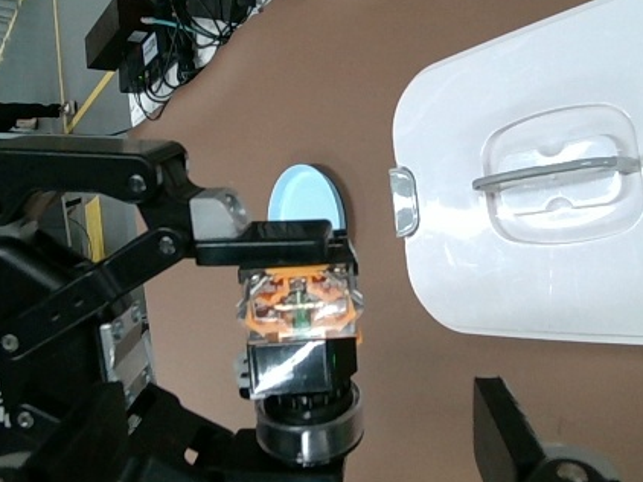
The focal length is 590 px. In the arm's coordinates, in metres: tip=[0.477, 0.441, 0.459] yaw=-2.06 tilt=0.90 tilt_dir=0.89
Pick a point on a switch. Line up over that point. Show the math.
Switch: at (300, 340)
Where the gripper would land: (335, 380)
Error right in the picture ~ -0.006 m
Error up in the picture ~ 0.011 m
Picture right, in the arm's axes = (cos(yaw), sin(yaw)) = (cos(-2.06), sin(-2.06)) = (-0.470, -0.883)
Picture up, in the arm's axes = (-sin(yaw), cos(yaw)) = (0.883, -0.470)
Move = error right * picture right + error up * picture up = -0.006 * (-0.470, -0.883) + 0.011 * (0.883, -0.470) = (0.013, 0.000) m
Target = tip + move = (0.477, 0.441) + (0.013, 0.000) = (0.490, 0.441) m
Length of the move = sqrt(0.013**2 + 0.000**2) = 0.013 m
Lined up before the move (within 0.02 m)? 0.013 < 0.02, so yes
